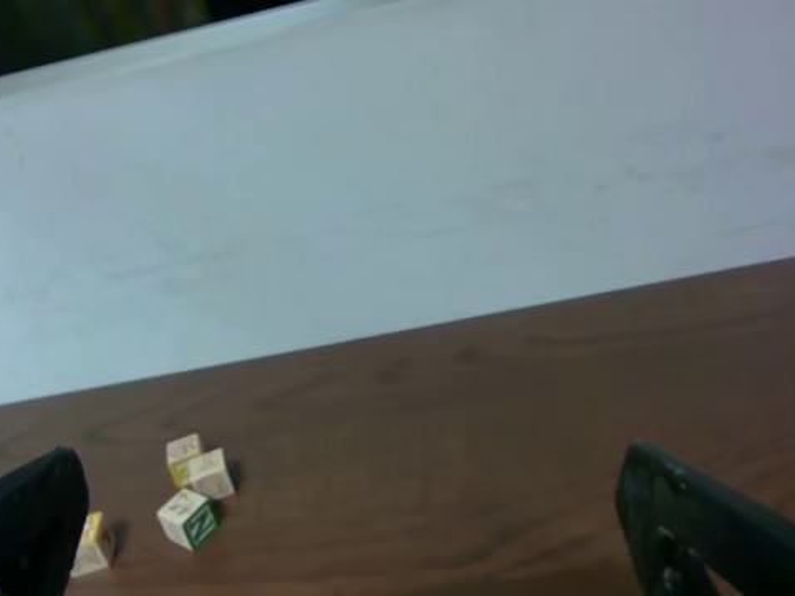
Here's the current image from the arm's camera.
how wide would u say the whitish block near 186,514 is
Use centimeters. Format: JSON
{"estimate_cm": 4.3}

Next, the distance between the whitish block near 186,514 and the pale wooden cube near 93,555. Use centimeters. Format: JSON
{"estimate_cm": 7.7}

